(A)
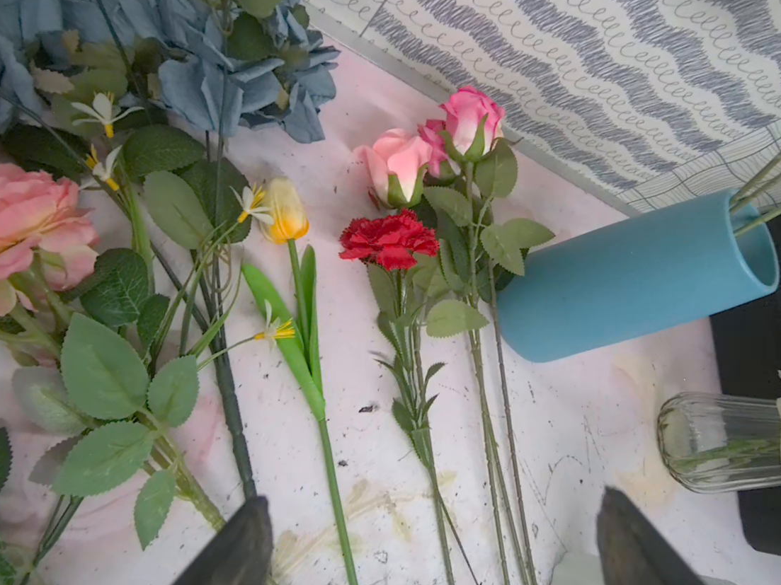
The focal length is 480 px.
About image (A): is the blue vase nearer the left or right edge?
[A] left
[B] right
[B]
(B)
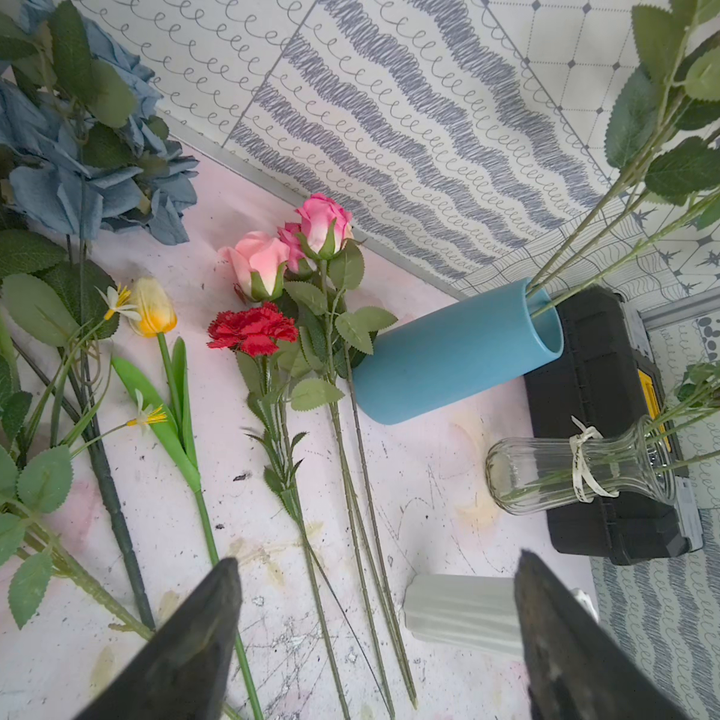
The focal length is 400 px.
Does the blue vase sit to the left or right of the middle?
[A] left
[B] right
[B]
